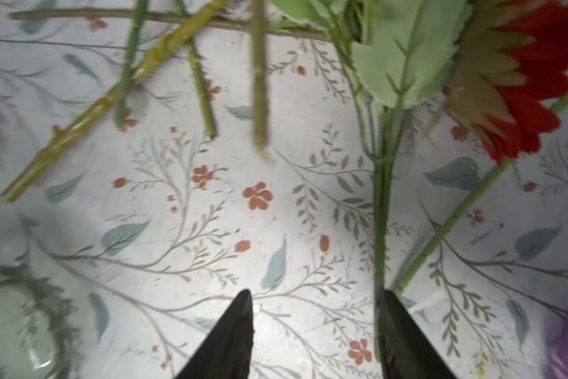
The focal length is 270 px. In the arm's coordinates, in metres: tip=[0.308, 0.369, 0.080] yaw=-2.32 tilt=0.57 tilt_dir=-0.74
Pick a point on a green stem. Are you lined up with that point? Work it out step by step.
Green stem: pixel (200, 83)
Spot straight below the gripper: (315, 255)
Error right in the picture ≈ -0.069 m
Error up in the picture ≈ 0.097 m
Picture right, in the arm's axes = (cos(yaw), sin(yaw)) = (cos(-2.32), sin(-2.32)) = (-0.681, -0.732)
Picture up, in the arm's axes = (-sin(yaw), cos(yaw)) = (0.732, -0.681)
Move = error right × picture right + error up × picture up = -0.069 × (-0.681, -0.732) + 0.097 × (0.732, -0.681) = (0.118, -0.016) m
New position = tip + move = (0.308, 0.369) + (0.118, -0.016) = (0.426, 0.353) m
Length of the move = √(0.118² + (-0.016)²) = 0.119 m
Lined up (within 0.02 m)? 0.119 ≥ 0.02, so no
